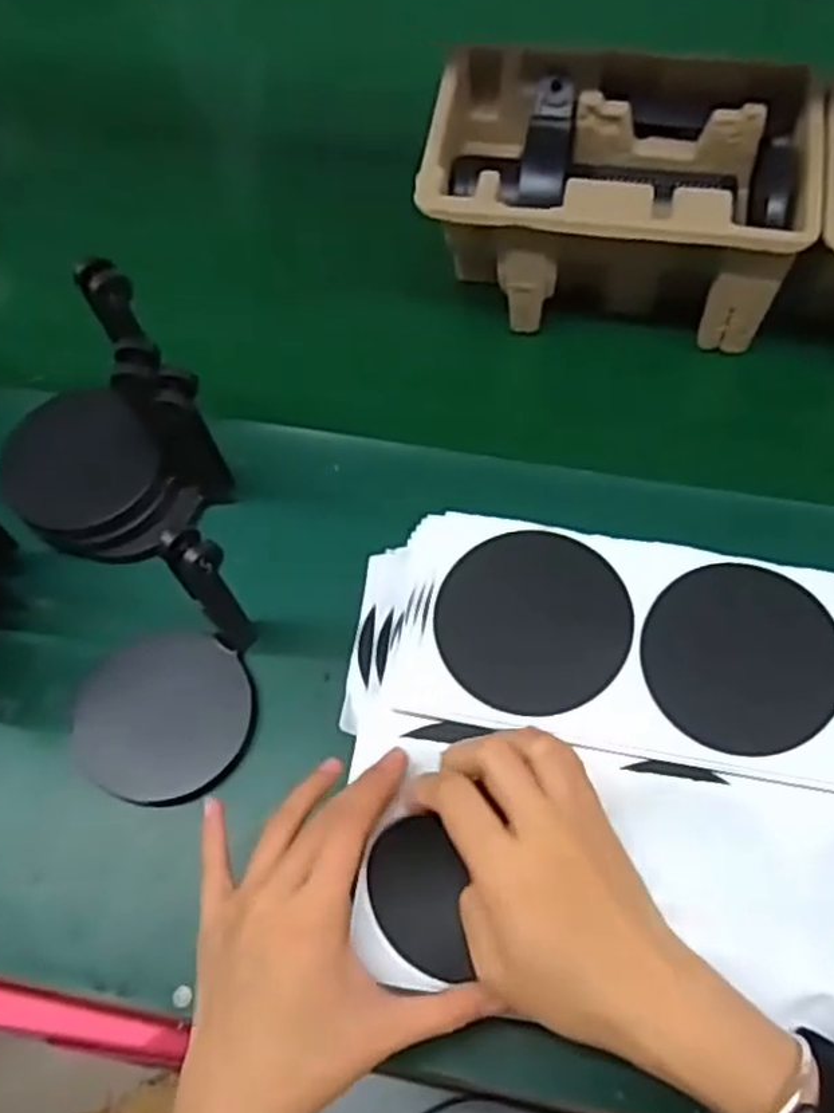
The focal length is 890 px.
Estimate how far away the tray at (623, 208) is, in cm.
56.0
